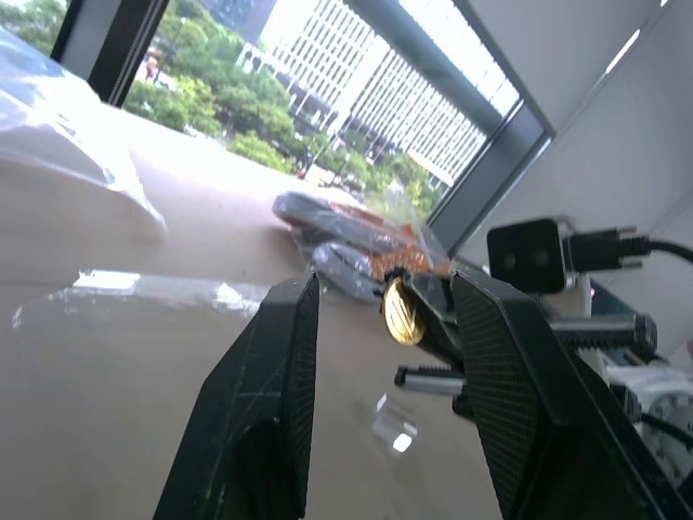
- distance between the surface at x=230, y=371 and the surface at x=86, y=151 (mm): 363
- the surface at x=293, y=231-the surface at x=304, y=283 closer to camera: surface at x=304, y=283
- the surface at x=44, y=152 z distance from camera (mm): 329
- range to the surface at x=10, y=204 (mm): 287
